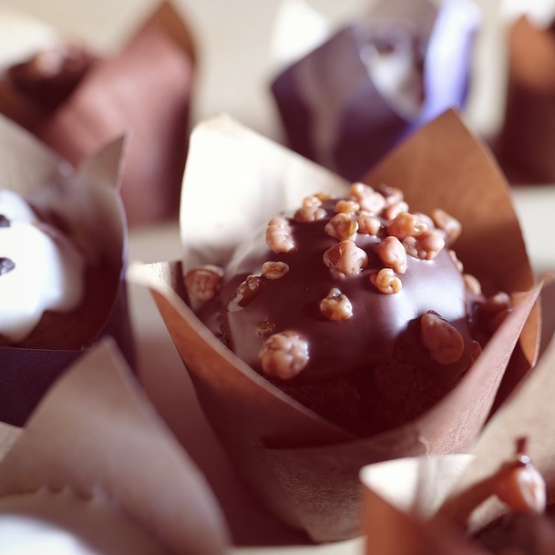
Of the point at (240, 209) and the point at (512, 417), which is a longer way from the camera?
The point at (240, 209) is deeper.

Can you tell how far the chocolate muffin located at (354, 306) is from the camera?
Estimated at 21.9 centimetres.

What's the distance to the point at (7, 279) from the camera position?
That's 24.2 centimetres.

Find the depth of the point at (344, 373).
Maybe 21.7 centimetres.

